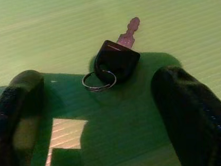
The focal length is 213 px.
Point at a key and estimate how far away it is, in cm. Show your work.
Location: (117, 56)
Edges: (105, 42), (139, 59)
Size in pixels = √((139 - 105)² + (59 - 42)²) = 38 px
Physical size ≈ 2.0 cm
Distance from the camera = focal length · physical size / size in pixels = 213 · 2.0 / 38 = 11.2 cm
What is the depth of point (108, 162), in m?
0.09
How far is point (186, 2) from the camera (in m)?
0.13
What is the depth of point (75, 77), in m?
0.11
